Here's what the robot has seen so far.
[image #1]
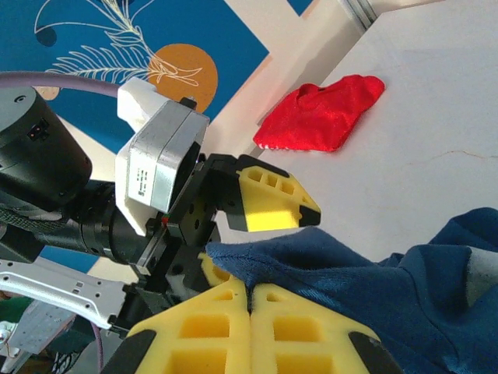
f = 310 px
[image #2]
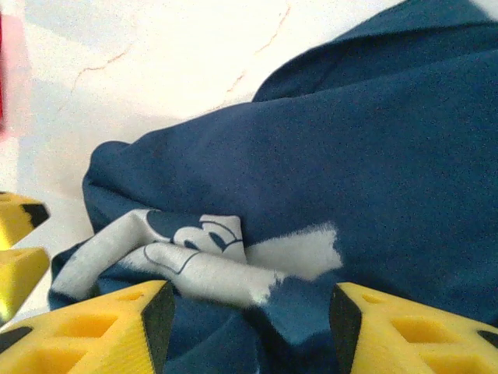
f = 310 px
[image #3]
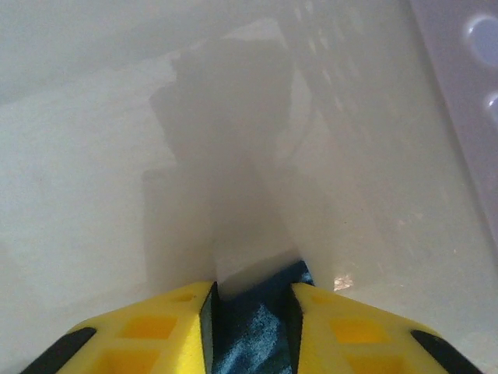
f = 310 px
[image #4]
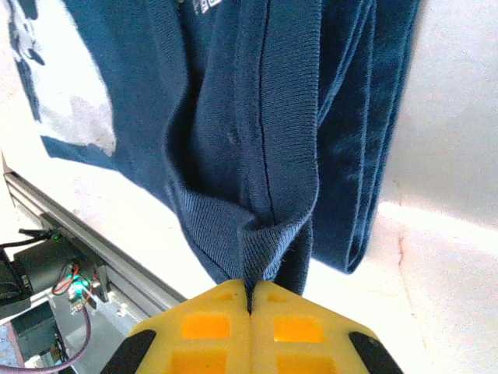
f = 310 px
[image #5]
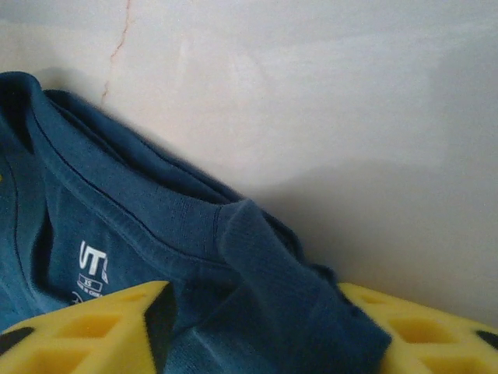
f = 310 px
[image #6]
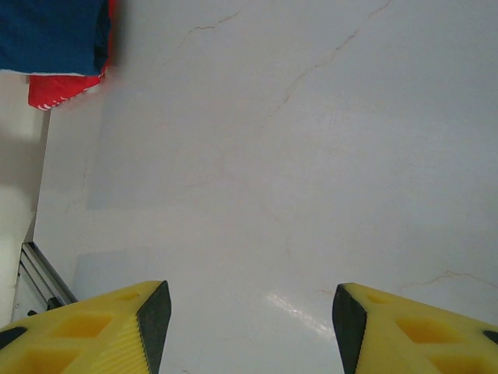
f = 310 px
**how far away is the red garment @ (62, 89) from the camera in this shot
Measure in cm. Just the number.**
50.0

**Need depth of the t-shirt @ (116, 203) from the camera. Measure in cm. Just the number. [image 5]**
11.7

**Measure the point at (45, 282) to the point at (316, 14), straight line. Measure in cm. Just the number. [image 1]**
76.9

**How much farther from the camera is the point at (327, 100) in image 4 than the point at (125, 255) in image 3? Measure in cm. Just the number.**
2.3

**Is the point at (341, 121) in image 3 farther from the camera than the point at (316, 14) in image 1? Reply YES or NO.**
NO

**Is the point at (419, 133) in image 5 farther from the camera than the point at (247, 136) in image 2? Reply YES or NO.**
NO

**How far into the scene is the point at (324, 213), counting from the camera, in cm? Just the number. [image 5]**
8.9

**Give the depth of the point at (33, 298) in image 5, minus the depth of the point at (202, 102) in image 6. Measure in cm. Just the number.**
-15.8

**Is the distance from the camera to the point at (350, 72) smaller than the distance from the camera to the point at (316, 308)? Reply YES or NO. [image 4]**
NO

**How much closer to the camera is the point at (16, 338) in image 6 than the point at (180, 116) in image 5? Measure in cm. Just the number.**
5.3

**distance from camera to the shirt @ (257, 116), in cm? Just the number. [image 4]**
11.0

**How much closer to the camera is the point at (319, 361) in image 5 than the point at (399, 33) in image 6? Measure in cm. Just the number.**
12.7

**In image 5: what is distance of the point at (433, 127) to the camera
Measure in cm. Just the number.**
6.8

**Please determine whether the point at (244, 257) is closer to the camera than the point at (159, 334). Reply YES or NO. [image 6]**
NO

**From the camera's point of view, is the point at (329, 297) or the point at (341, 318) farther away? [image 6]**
point at (329, 297)

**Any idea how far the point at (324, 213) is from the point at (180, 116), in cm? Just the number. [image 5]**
6.3

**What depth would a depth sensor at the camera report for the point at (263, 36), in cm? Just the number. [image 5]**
8.7

